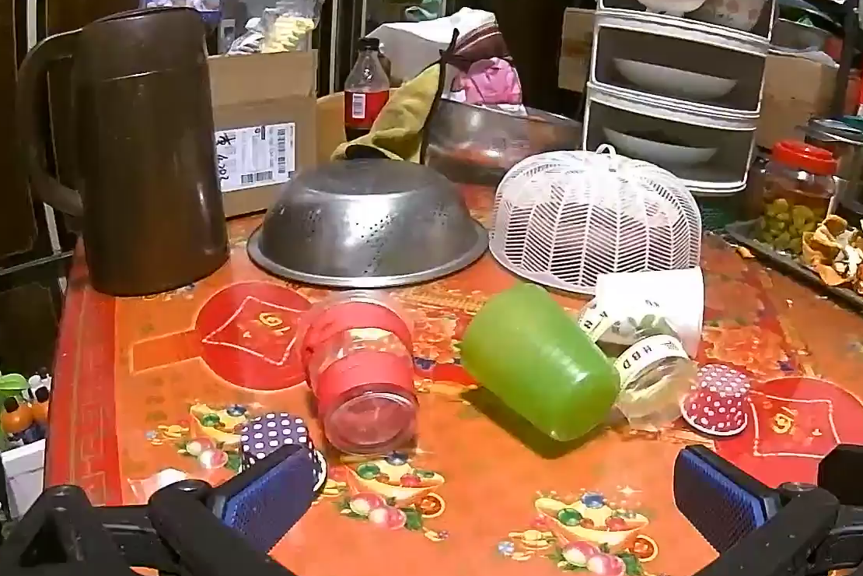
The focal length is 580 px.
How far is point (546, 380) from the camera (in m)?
0.320
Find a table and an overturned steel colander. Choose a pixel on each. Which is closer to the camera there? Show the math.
Table: pixel (476, 513), depth ~ 29.2 cm
Overturned steel colander: pixel (368, 225), depth ~ 51.4 cm
Depths: 29.2 < 51.4
Closer to the camera: table
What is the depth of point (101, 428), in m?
0.307
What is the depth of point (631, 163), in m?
0.584
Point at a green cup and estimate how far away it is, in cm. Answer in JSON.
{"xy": [539, 361], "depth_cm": 32.5}
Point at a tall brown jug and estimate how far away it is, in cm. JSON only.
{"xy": [134, 147], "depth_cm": 41.6}
